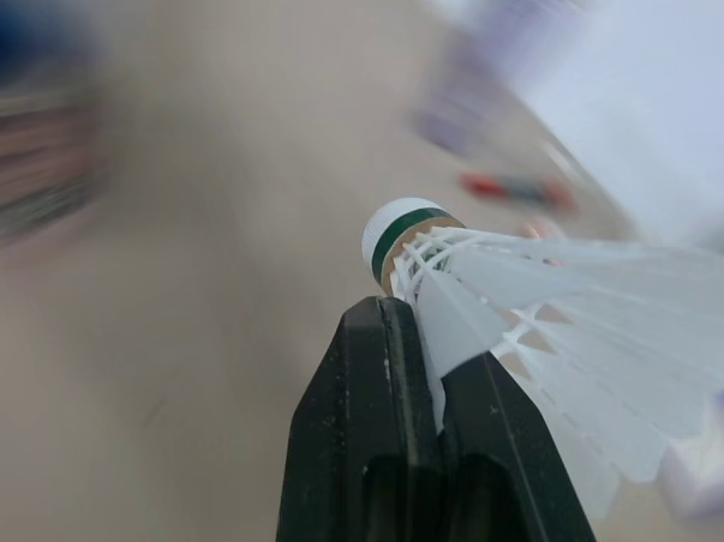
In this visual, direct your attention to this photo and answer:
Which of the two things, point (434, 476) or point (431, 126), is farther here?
point (431, 126)

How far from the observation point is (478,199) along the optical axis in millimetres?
328

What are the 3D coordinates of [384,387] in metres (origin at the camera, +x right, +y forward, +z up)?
(0.003, 0.063, -0.016)

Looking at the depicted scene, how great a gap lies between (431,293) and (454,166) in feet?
0.943

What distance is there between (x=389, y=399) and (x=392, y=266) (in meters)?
0.043

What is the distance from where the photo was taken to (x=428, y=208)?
0.359ft

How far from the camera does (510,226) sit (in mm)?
313

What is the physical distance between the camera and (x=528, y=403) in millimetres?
65

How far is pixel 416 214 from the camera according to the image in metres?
0.106

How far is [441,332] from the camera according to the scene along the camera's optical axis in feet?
0.243

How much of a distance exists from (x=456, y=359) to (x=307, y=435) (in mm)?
24

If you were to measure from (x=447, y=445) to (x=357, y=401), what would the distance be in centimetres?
1.3

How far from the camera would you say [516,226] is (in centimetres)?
31.5

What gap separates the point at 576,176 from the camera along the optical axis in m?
0.398

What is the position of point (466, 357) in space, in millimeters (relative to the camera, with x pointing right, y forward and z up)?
(15, 67, -12)

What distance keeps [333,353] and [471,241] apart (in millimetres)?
43

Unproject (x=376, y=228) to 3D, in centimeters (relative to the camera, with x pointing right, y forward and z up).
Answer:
(0.3, 10.9, 1.0)

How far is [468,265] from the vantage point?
95mm
